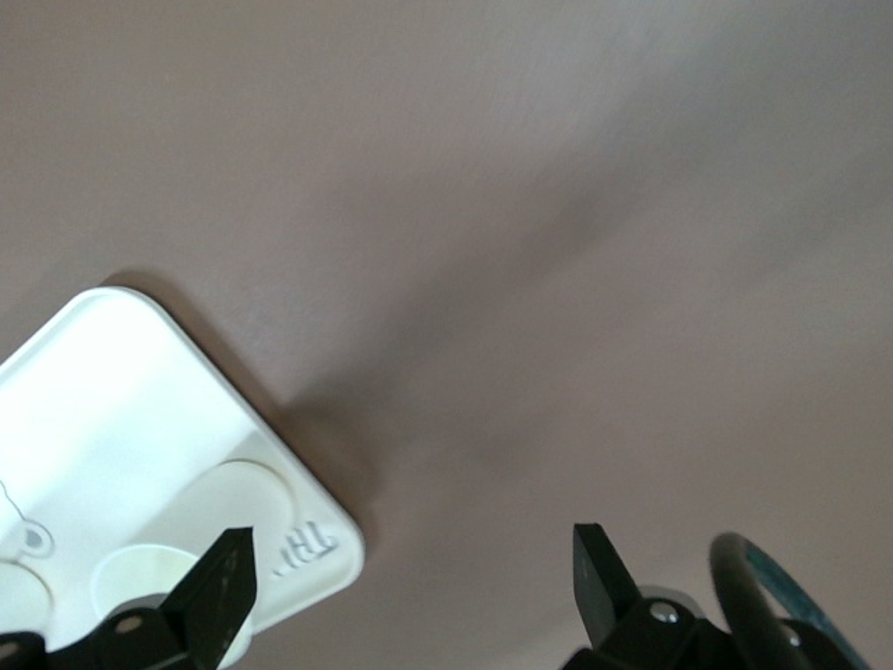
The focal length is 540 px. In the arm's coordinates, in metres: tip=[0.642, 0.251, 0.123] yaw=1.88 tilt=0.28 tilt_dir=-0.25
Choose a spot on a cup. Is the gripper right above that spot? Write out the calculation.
Cup: pixel (126, 575)
Where the gripper would land: (462, 368)
Gap right in the picture ≈ -0.143 m
Gap up in the picture ≈ -0.072 m
Picture right, in the arm's axes = (cos(yaw), sin(yaw)) = (cos(1.88), sin(1.88)) = (-0.304, 0.953)
Picture up, in the arm's axes = (-sin(yaw), cos(yaw)) = (-0.953, -0.304)
Move = gap right · picture right + gap up · picture up = -0.143 · (-0.304, 0.953) + (-0.072) · (-0.953, -0.304) = (0.112, -0.114) m
New position = tip + move = (0.642, 0.251) + (0.112, -0.114) = (0.754, 0.137) m
Distance to move = √(0.112² + (-0.114)²) = 0.160 m
Lined up (within 0.02 m)? 0.160 ≥ 0.02, so no
